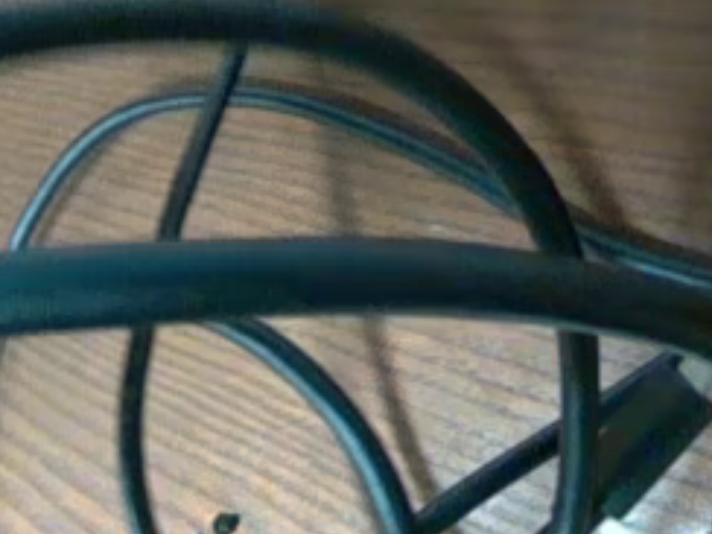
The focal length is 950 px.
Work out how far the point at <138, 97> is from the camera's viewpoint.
Approx. 9.5 inches
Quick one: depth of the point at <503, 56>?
Approx. 6.8 inches
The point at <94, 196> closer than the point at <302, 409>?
No
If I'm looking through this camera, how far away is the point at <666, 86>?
Approx. 6.0 inches
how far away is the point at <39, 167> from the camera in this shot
Approx. 10.5 inches
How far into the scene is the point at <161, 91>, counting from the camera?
Approx. 9.3 inches
